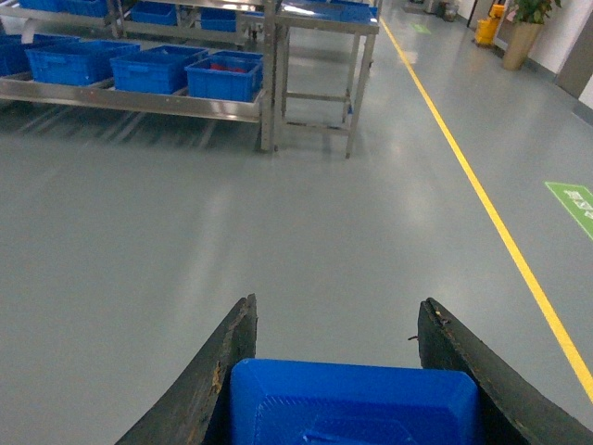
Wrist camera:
The z-distance from the camera to the blue bin at (155, 69) is 1992 mm.
Seen from the camera, the spot at (479, 362) lies at a depth of 72 mm.
Looking through the camera, the spot at (61, 93) is about 2011 mm away.
From where the picture was taken, the spot at (280, 103) is about 2224 mm away.
